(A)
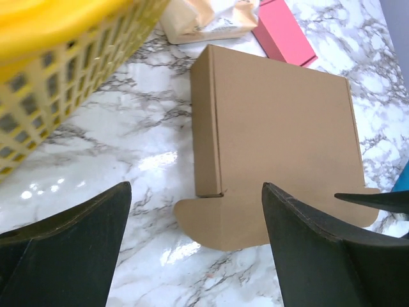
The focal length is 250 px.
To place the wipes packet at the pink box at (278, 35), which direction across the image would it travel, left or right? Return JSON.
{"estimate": "right"}
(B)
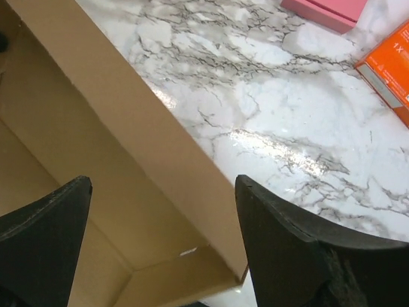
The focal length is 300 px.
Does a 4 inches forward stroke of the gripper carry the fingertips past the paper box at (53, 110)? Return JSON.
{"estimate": false}
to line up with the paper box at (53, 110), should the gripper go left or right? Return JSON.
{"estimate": "left"}
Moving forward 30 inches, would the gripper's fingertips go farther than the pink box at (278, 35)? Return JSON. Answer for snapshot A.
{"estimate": true}
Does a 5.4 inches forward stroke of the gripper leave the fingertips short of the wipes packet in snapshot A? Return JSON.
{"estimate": true}
